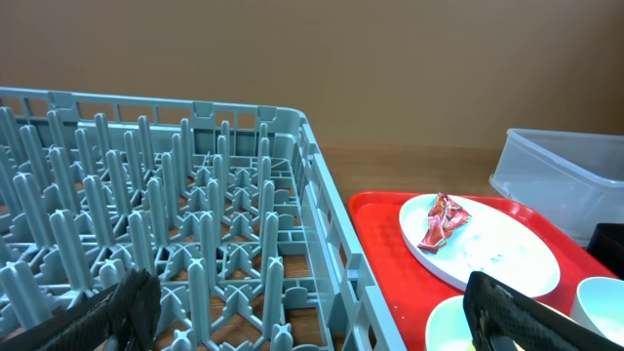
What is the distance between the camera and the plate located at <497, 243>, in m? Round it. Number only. 0.41
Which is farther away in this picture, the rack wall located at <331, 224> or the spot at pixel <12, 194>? spot at pixel <12, 194>
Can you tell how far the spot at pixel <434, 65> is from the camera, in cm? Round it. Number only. 61
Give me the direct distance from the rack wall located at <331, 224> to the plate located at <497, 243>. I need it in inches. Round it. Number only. 11
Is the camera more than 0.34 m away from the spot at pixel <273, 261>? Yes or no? No.
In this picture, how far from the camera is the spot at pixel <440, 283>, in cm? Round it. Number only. 34
